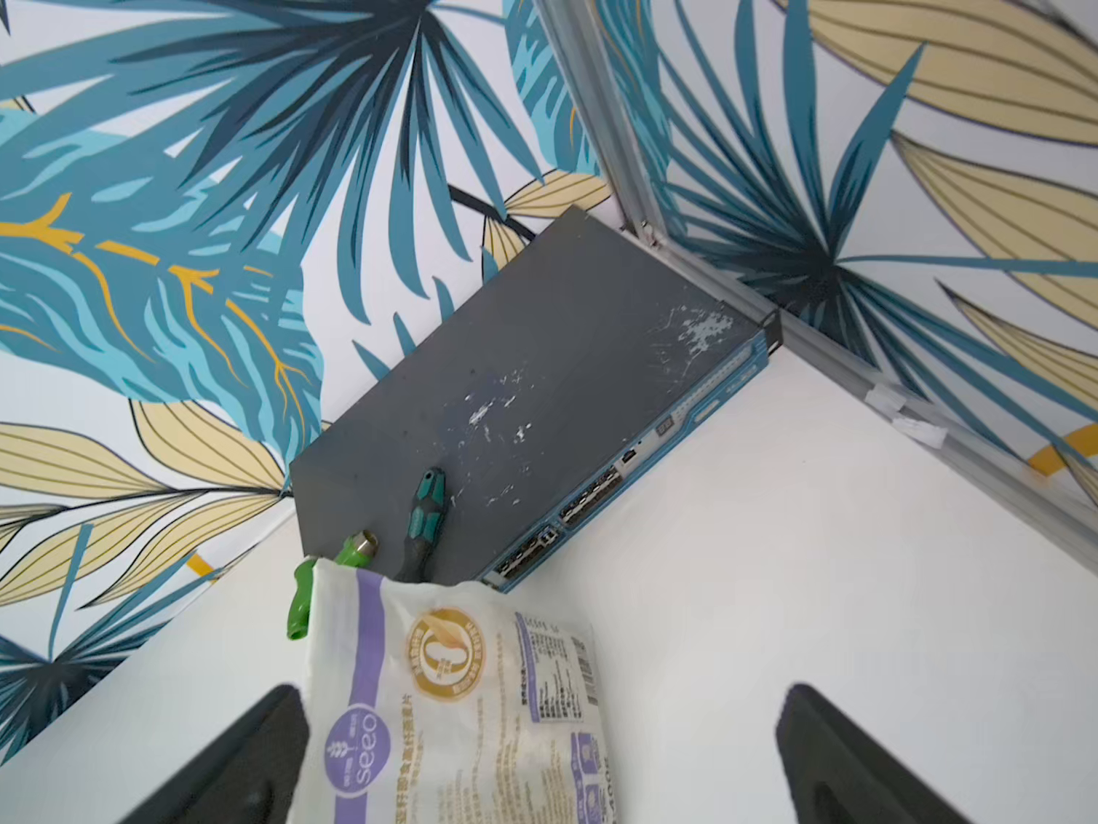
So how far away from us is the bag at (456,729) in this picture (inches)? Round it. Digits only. 9
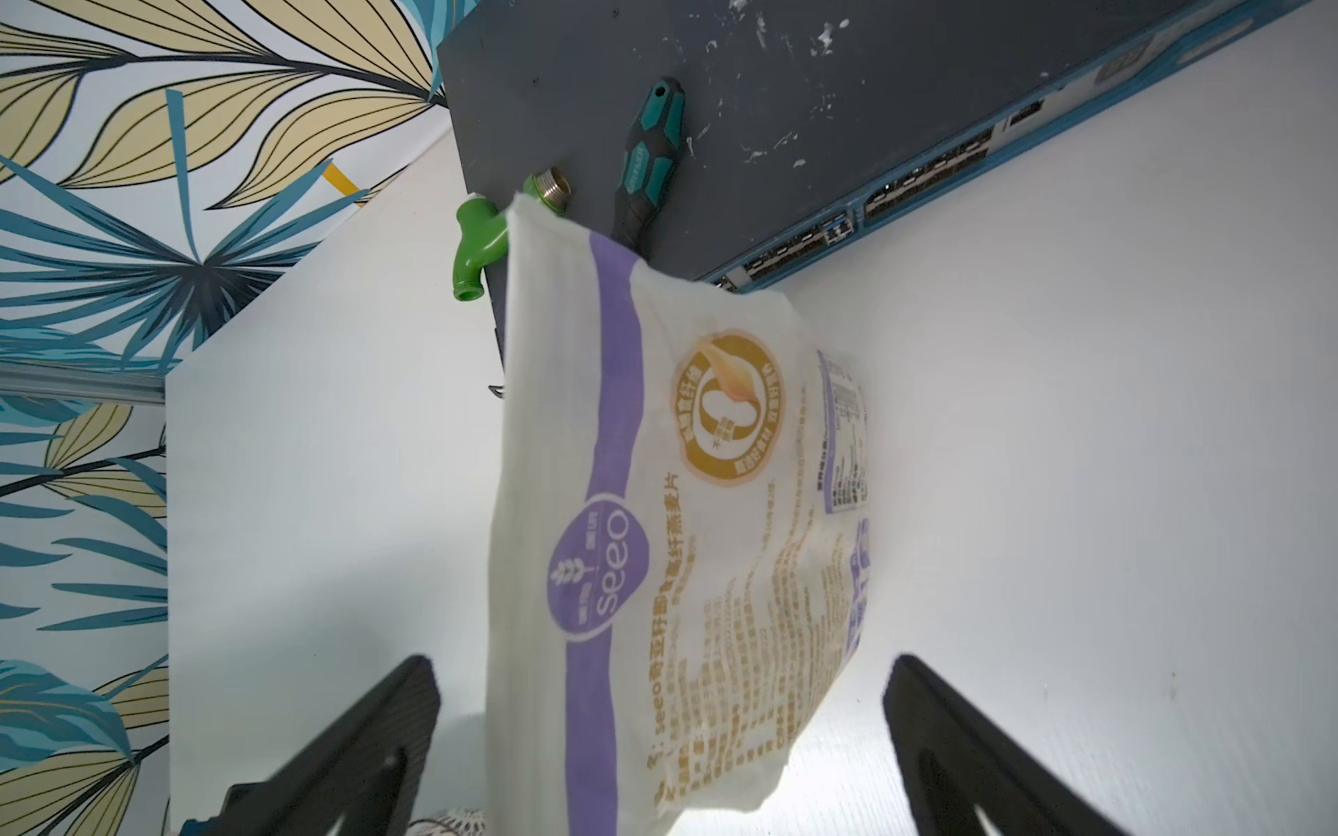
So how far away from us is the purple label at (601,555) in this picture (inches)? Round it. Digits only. 4
